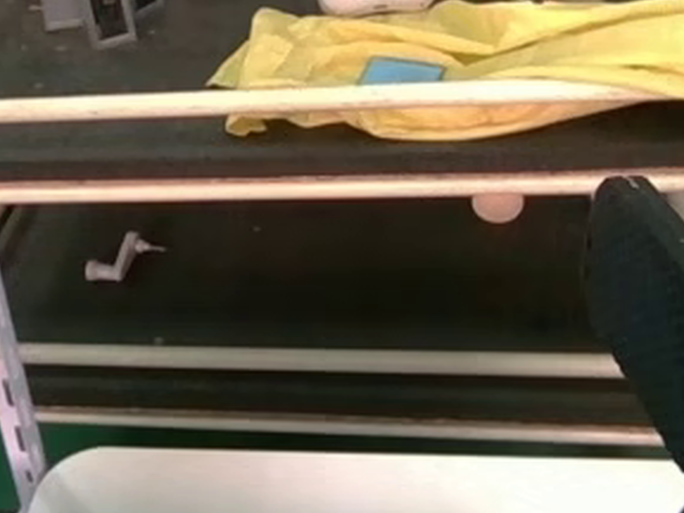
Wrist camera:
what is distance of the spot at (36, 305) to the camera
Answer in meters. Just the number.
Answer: 1.538
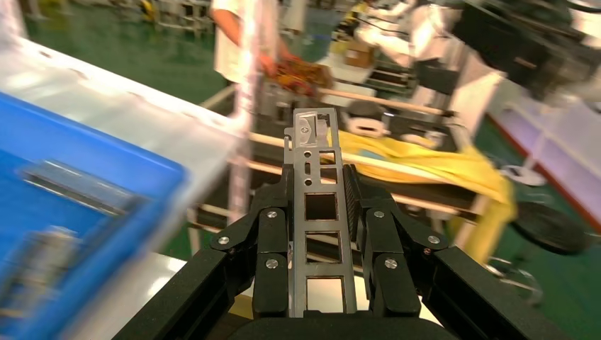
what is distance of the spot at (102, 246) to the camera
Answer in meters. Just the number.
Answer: 0.287
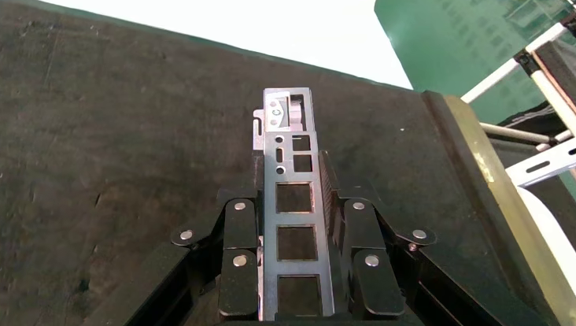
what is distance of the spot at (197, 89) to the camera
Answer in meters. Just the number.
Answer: 0.213
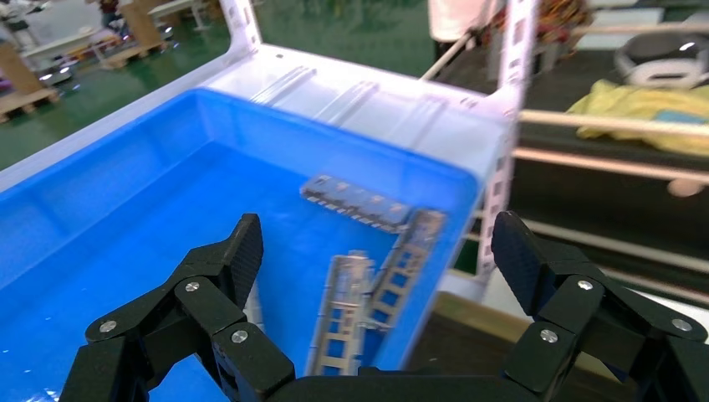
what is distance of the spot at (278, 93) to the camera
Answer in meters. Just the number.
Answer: 0.597
